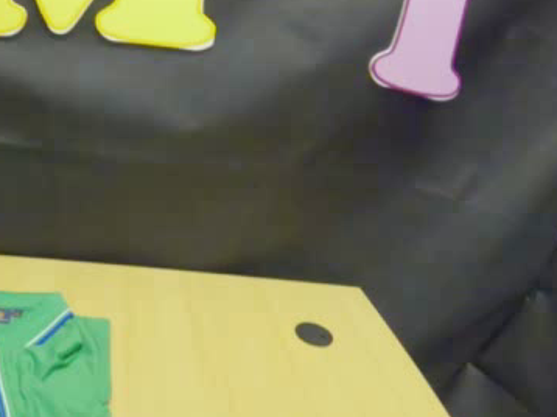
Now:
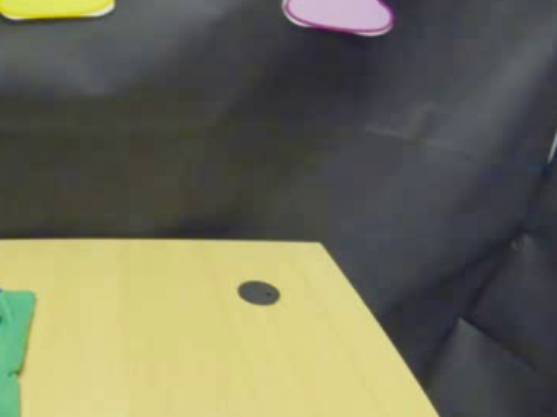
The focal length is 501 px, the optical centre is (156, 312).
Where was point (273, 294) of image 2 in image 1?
[326, 336]
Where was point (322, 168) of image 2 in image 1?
[374, 219]
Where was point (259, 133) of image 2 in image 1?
[324, 181]
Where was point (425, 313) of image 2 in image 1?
[438, 357]
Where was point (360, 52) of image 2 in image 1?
[424, 112]
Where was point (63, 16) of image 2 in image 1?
[162, 44]
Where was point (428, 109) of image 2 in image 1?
[475, 172]
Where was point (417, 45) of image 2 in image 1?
[472, 110]
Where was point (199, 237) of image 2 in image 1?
[252, 273]
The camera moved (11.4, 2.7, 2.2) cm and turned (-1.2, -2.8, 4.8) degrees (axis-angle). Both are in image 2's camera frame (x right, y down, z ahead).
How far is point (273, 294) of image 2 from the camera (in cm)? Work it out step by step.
In image 1: (326, 336)
Lens distortion: too large to triangulate
Depth ≈ 61.6 cm
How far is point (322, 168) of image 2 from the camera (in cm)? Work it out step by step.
In image 1: (374, 219)
Lens distortion: too large to triangulate
Depth ≈ 66.2 cm
